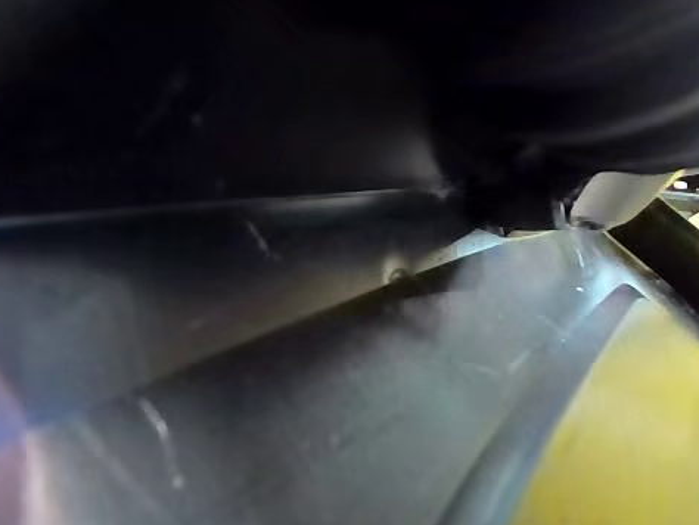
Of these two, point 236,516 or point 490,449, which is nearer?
point 236,516

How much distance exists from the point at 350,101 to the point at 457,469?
0.091m

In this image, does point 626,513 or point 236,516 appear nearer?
point 236,516

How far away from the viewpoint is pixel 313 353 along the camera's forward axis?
105 mm

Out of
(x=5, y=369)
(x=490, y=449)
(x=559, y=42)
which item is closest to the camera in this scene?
(x=5, y=369)

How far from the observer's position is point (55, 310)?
0.076 meters

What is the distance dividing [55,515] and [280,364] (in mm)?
46

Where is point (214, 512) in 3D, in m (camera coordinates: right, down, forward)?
(-0.023, 0.043, 0.077)

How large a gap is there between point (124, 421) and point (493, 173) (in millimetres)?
109

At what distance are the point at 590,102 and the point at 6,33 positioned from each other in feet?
0.359

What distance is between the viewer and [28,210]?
77 mm

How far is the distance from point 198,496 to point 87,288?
0.041 metres

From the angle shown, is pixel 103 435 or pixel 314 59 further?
pixel 314 59

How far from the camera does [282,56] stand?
0.315 ft

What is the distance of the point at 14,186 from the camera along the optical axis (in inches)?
2.94

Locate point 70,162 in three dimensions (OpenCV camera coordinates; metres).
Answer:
(-0.049, -0.018, 0.079)

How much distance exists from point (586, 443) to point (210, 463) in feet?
0.375

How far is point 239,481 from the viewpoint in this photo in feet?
0.269

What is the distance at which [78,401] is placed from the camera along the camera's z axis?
73mm

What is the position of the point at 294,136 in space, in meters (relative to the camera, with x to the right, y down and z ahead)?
(-0.013, -0.029, 0.106)

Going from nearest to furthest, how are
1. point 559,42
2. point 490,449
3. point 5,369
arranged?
point 5,369 → point 559,42 → point 490,449

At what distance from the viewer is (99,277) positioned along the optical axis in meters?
0.082

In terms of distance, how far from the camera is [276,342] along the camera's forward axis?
0.327 ft
